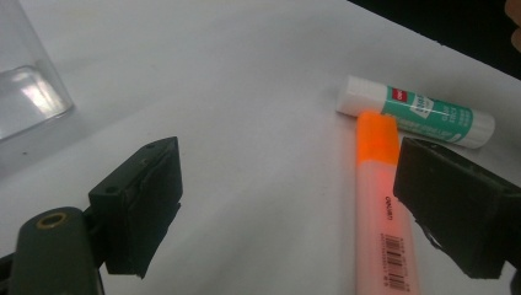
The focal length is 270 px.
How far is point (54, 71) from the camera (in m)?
0.177
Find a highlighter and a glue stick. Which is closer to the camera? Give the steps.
Highlighter: at (386, 261), depth ≈ 11.7 cm
Glue stick: at (436, 119), depth ≈ 17.2 cm
Comparison: 11.7 < 17.2
Closer to the camera: highlighter
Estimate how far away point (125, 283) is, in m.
0.108
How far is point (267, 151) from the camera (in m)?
0.162
